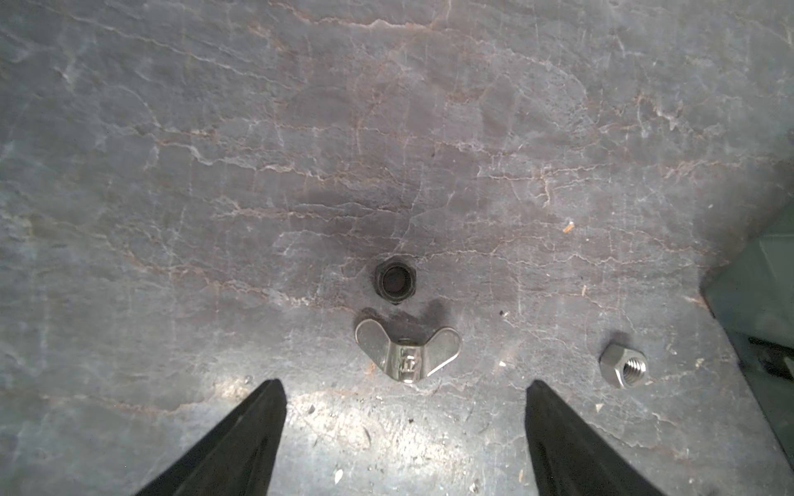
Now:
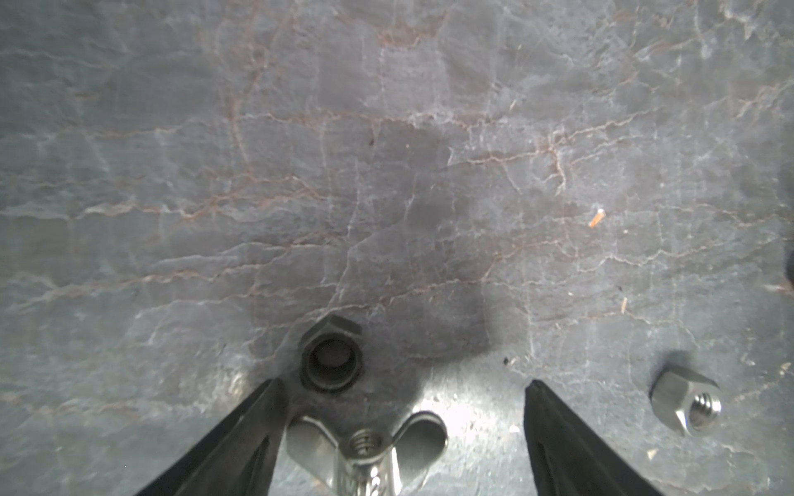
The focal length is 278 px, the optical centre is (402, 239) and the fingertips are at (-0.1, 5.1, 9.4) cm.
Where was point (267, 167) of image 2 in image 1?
[371, 159]
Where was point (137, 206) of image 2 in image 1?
[294, 169]
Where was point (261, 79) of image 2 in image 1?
[376, 108]
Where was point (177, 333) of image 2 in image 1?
[301, 250]
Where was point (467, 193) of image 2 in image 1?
[486, 196]
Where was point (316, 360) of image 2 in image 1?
[385, 280]
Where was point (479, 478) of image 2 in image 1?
[476, 395]
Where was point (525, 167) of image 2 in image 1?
[524, 186]
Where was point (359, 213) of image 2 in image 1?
[420, 196]
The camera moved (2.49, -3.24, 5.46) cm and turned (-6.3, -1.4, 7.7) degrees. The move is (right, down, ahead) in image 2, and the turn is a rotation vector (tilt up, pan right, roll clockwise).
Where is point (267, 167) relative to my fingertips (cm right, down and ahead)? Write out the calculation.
In image 1: (371, 159)
Lens distortion: small
Without the rotation = (371, 159) rotated by (6.3, 1.4, -7.7) degrees = (364, 130)
Parallax in x = 364 - 267 = 97 px
Pixels from centre = 364 - 402 = -38 px
Depth = (focal length · move right - pixels from centre · move ahead) / parallax = (278 · 2.49 - (-38) · 5.46) / 97 = (692.22 - (-207.48)) / 97 = 899.7 / 97 = 9.3 cm
Right of the camera = (x - centre x) · depth / focal length = (267 - 402) · 9.3 / 278 = -4.5 cm
Down from the camera = (y - centre y) · depth / focal length = (167 - 239) · 9.3 / 278 = -2.4 cm
Offset = (right, down, depth) - fingertips = (-4.5, -2.4, 9.3) - (-0.1, 5.1, 9.4) = (-4.4, -7.5, -0.1) cm
Between the fingers? no
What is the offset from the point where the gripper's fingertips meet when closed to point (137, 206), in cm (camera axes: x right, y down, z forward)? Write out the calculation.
In image 1: (294, 169)
Lens distortion: small
Without the rotation = (294, 169) rotated by (6.3, 1.4, -7.7) degrees = (288, 152)
Parallax in x = 288 - 137 = 151 px
Pixels from centre = 288 - 402 = -114 px
Depth = (focal length · move right - pixels from centre · move ahead) / parallax = (278 · 2.49 - (-114) · 5.46) / 151 = (692.22 - (-622.44)) / 151 = 1314.66 / 151 = 8.7 cm
Right of the camera = (x - centre x) · depth / focal length = (137 - 402) · 8.7 / 278 = -8.3 cm
Down from the camera = (y - centre y) · depth / focal length = (206 - 239) · 8.7 / 278 = -1.0 cm
Offset = (right, down, depth) - fingertips = (-8.3, -1.0, 8.7) - (-0.1, 5.1, 9.4) = (-8.2, -6.1, -0.7) cm
Between the fingers? no
